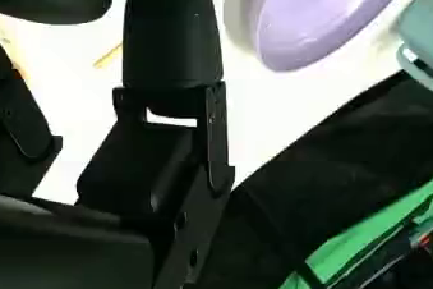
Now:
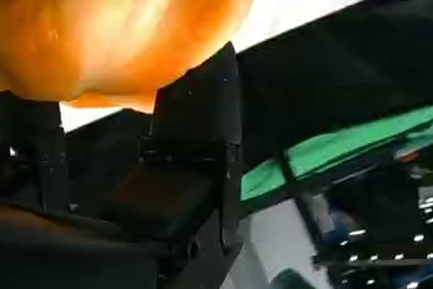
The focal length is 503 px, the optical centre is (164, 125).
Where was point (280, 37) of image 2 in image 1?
[268, 164]
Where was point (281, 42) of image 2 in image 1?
[272, 166]
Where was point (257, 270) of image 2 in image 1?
out of view
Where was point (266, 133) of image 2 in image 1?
[282, 249]
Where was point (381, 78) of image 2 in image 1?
[367, 175]
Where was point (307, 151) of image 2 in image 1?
[325, 257]
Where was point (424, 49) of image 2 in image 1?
[395, 141]
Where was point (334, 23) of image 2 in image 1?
[311, 139]
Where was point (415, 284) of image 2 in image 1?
out of view
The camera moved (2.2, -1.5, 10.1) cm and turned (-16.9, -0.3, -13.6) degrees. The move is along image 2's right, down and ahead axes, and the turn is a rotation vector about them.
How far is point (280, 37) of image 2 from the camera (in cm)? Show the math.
Match in image 1: (268, 164)
Lens distortion: small
With the camera's turn undone = (268, 164) rotated by (16.9, 0.3, 13.6) degrees = (278, 40)
Disparity in y = 40 - 37 = 3 px, too small to triangulate
Estimated depth: about 89.9 cm
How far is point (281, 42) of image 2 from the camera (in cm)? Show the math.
Match in image 1: (272, 166)
Lens distortion: small
With the camera's turn undone = (272, 166) rotated by (16.9, 0.3, 13.6) degrees = (281, 43)
Disparity in y = 43 - 42 = 1 px, too small to triangulate
Estimated depth: about 89.8 cm
